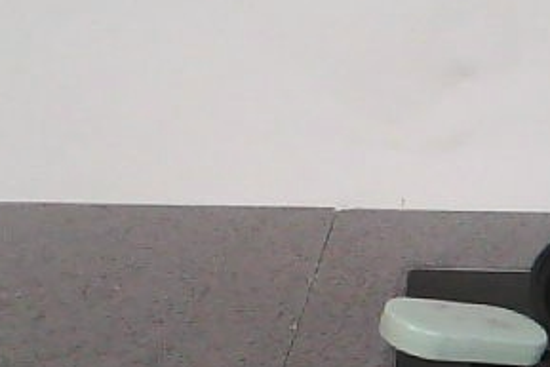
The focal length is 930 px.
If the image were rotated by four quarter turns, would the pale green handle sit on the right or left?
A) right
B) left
A) right
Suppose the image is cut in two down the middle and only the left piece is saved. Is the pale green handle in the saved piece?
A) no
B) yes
A) no
